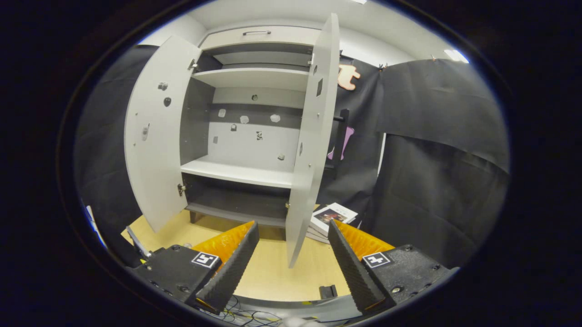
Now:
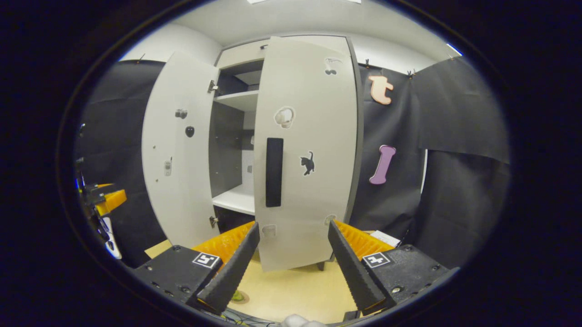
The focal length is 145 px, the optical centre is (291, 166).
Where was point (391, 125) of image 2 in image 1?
[352, 108]
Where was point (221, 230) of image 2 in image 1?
[189, 201]
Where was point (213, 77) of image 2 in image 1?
[195, 57]
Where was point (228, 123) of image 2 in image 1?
[200, 96]
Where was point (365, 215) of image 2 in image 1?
[325, 189]
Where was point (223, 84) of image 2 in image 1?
[202, 63]
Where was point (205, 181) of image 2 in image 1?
[175, 149]
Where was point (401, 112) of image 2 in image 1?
[364, 98]
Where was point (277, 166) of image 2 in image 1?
moved
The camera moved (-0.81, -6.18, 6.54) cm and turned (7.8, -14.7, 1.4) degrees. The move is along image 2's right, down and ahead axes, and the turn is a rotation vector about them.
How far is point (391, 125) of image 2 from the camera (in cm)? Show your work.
In image 1: (352, 108)
Lens distortion: too large to triangulate
Depth by eye ~ 79.3 cm
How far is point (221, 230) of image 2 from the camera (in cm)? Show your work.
In image 1: (189, 201)
Lens distortion: too large to triangulate
Depth by eye ~ 55.7 cm
